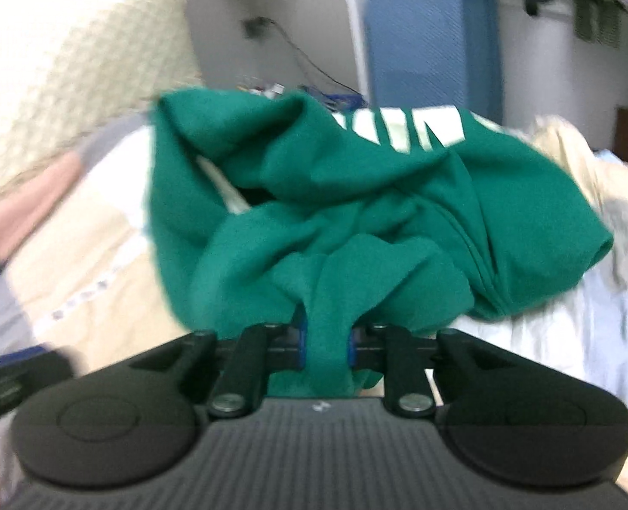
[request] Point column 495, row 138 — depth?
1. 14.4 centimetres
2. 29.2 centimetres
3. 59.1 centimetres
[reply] 2
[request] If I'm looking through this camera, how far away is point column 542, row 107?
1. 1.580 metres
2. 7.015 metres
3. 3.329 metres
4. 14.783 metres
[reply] 1
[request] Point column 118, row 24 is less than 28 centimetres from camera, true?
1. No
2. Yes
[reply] 1
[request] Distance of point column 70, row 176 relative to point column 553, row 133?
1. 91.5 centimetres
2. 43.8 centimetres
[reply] 1
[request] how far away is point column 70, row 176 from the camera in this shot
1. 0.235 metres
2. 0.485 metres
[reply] 2
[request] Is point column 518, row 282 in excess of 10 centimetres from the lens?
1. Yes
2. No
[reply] 1
